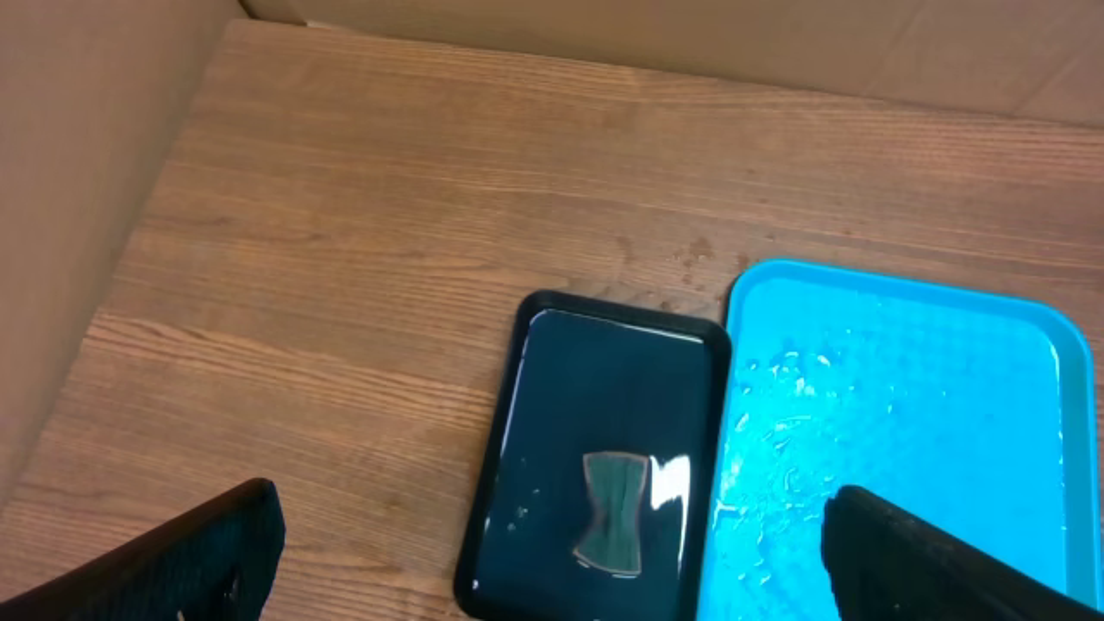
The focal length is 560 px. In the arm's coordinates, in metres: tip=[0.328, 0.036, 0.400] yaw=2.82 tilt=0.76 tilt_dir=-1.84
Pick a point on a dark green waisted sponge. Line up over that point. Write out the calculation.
Dark green waisted sponge: pixel (614, 471)
Going straight down, the gripper lands at: (572, 493)
Gap right in the image ≈ 0.035 m
Gap up in the image ≈ 0.018 m
Image right, in the arm's axes = (cos(yaw), sin(yaw)) = (cos(2.82), sin(2.82)) = (-0.949, 0.316)
Image up, in the arm's axes = (-sin(yaw), cos(yaw)) = (-0.316, -0.949)
Move = gap right · image right + gap up · image up = 0.035 · (-0.949, 0.316) + 0.018 · (-0.316, -0.949) = (-0.039, -0.006) m
Target = tip + move = (0.328, 0.036) + (-0.039, -0.006) = (0.289, 0.030) m
Length of the move = √((-0.039)² + (-0.006)²) = 0.039 m
Lined up before moving (within 0.02 m)? 0.039 ≥ 0.02, so no
